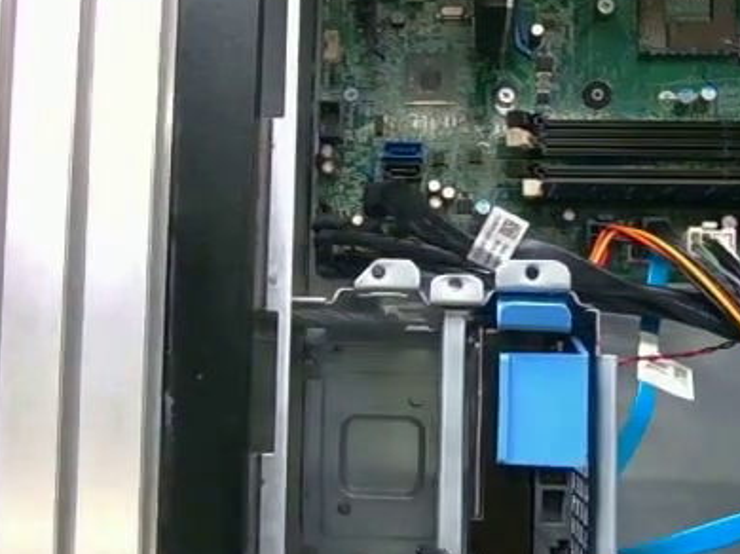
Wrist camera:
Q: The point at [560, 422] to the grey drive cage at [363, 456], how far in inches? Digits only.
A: 6.7
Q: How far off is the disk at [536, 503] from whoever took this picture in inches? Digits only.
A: 6.9
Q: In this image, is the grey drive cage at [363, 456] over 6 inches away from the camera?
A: Yes
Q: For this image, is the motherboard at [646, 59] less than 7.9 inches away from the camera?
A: No
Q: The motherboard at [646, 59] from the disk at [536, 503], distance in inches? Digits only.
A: 8.7
